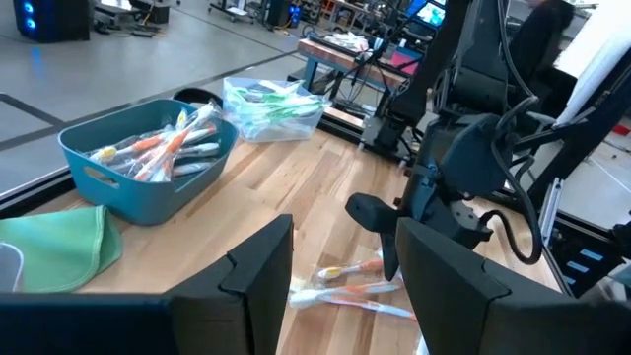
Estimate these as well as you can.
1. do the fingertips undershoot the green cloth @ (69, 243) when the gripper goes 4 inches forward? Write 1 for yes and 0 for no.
1
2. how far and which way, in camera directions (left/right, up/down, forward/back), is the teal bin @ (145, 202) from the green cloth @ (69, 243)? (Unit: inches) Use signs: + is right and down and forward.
(2.1, -1.5, 1.7)
